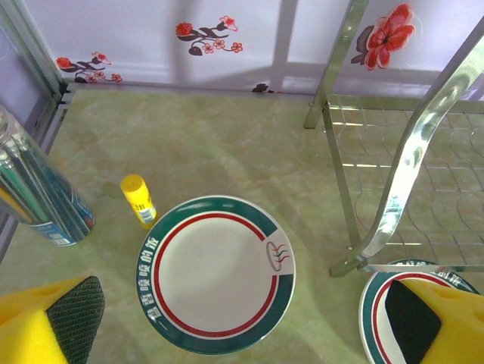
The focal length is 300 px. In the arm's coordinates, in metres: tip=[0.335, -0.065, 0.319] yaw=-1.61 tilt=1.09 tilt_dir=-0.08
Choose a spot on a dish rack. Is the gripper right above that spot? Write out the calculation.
Dish rack: at (408, 152)
Going straight down, the gripper lands at: (225, 347)
Offset right in the image ≈ 0.140 m
Offset up in the image ≈ 0.129 m
Image right, in the arm's axes = (cos(yaw), sin(yaw)) = (cos(-1.61), sin(-1.61)) = (-0.039, -0.999)
Image up, in the arm's axes = (-sin(yaw), cos(yaw)) = (0.999, -0.039)
Move = offset right × image right + offset up × image up = 0.140 × (-0.039, -0.999) + 0.129 × (0.999, -0.039) = (0.123, -0.145) m
Target = tip + move = (0.335, -0.065) + (0.123, -0.145) = (0.458, -0.210) m
Length of the move = √(0.123² + (-0.145)²) = 0.190 m
Lined up (within 0.02 m)? 0.190 ≥ 0.02, so no
